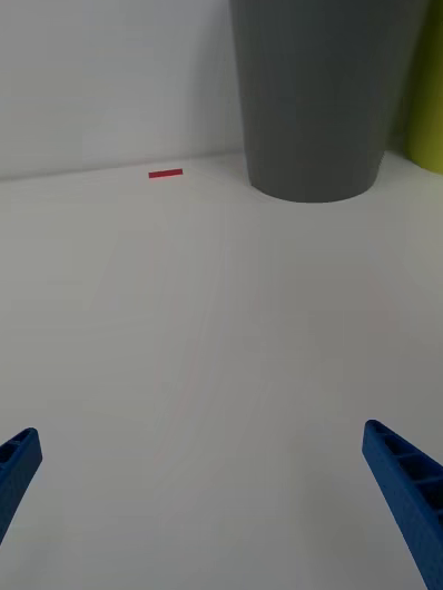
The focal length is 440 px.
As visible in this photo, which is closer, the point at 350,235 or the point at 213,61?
the point at 350,235

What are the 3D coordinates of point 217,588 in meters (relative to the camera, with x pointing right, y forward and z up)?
(-0.002, 0.200, -0.139)

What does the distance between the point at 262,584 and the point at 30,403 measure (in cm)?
18.4

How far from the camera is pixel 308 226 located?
0.451m

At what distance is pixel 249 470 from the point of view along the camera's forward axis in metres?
0.246

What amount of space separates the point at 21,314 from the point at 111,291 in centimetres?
7.8

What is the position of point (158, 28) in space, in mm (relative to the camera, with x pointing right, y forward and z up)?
(-74, 519, 312)

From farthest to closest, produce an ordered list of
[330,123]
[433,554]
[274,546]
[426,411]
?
[330,123] → [426,411] → [274,546] → [433,554]

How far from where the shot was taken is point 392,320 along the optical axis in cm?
34.0

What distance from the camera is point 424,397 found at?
0.924 ft

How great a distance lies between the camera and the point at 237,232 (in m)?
0.453

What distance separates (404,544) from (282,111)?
374mm

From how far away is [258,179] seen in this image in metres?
0.515

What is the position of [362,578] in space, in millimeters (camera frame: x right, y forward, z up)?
(66, 201, -134)

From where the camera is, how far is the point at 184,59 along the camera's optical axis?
546 millimetres

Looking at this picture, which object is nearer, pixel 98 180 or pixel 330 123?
pixel 330 123

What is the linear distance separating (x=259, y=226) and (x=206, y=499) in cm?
29.3

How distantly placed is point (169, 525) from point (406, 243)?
33.2 centimetres

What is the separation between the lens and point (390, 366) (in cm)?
30.4

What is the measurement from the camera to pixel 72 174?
605 millimetres

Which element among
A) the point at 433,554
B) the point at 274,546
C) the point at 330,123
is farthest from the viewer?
the point at 330,123

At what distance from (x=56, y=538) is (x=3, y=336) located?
7.08 inches
